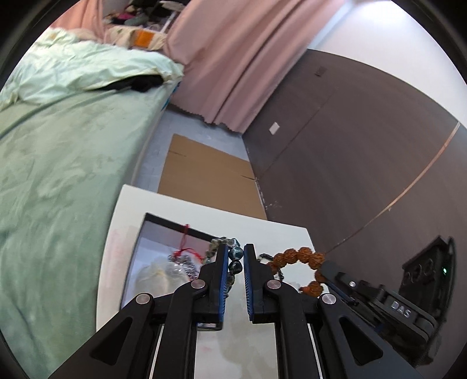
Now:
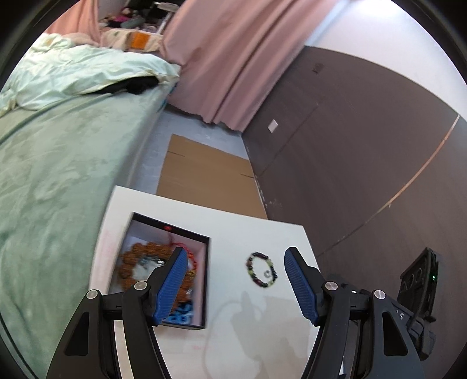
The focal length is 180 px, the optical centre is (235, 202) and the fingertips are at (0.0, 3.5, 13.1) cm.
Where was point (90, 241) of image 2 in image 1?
[98, 241]
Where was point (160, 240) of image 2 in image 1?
[172, 242]
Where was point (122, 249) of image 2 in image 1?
[135, 251]
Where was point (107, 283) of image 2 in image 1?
[116, 286]
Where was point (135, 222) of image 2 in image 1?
[148, 222]
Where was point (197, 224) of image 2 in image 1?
[207, 224]
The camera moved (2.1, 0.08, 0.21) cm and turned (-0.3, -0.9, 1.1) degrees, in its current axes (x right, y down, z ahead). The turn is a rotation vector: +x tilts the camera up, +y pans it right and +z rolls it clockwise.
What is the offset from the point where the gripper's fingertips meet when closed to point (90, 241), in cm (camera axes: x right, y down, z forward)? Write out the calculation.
Match in image 1: (98, 241)
Lens distortion: too large to triangulate
Depth ≈ 18.6 cm
Right of the camera ≈ -20.1 cm
Down from the camera ≈ 5.4 cm
From the fingertips = (right, down, depth) − fingertips = (-20.1, 5.4, 18.6) − (0.0, 3.5, 13.1) = (-20.1, 1.9, 5.5) cm
Would the fingertips close on that exact spot? no
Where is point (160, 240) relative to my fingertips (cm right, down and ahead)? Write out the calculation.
Match in image 1: (172, 242)
Lens distortion: too large to triangulate
Depth ≈ 20.9 cm
Right of the camera ≈ -9.4 cm
Down from the camera ≈ 4.8 cm
From the fingertips = (right, down, depth) − fingertips = (-9.4, 4.8, 20.9) − (0.0, 3.5, 13.1) = (-9.4, 1.3, 7.8) cm
Would the fingertips close on that exact spot? no
